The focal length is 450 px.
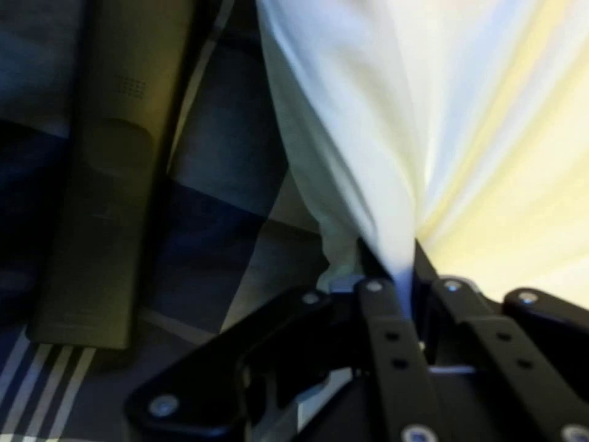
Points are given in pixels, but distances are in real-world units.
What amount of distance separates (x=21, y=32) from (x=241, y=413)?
0.194 meters

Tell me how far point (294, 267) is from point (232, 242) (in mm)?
38

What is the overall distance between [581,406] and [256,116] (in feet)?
0.640

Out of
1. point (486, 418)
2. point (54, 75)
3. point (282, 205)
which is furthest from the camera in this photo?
point (282, 205)

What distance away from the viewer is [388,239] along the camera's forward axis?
0.469ft

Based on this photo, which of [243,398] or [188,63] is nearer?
[243,398]

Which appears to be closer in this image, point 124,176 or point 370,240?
point 370,240

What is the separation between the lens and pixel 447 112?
0.172 meters

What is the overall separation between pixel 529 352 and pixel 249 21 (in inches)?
7.84

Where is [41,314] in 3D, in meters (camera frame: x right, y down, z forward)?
(-0.121, 0.045, 0.218)

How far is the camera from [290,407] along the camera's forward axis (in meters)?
0.115

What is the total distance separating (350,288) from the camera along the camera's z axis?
0.439 ft

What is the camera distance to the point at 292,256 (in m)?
0.253

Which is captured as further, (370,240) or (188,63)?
(188,63)

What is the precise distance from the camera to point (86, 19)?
0.202 meters

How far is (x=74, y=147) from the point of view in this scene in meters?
0.209

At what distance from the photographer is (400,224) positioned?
14.5 cm

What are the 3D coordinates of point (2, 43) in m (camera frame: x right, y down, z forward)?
(-0.125, -0.076, 0.196)

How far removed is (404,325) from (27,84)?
195mm

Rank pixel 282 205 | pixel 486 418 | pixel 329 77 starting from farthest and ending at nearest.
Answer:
pixel 282 205, pixel 329 77, pixel 486 418

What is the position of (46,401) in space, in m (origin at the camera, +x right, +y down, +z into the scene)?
(-0.127, 0.093, 0.233)

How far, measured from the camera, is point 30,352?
8.97 inches

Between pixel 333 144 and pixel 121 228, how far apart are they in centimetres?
12.6
